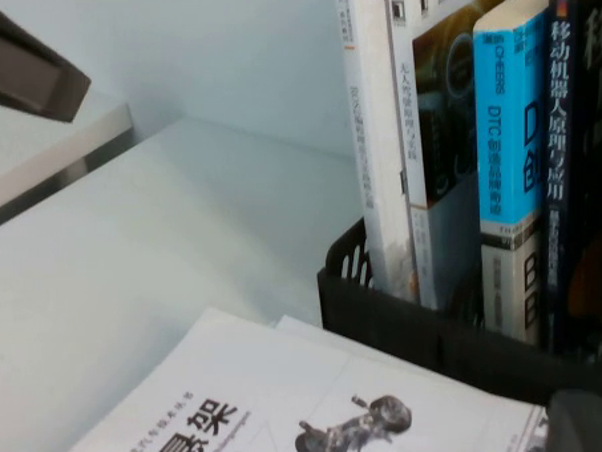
How far into the scene is point (x=7, y=4), counting from the camera in centimeters? Round it. Just the number.
Answer: 100
From this vantage point, how far off is point (x=457, y=144) in centimeters? Round it. Just the number.
Answer: 51
Of point (x=47, y=122) and point (x=314, y=76), which sits deeper in the scene?
Answer: point (x=47, y=122)
what depth is point (x=476, y=438) at
Answer in centimeters. Round it. Just the number.
Answer: 41
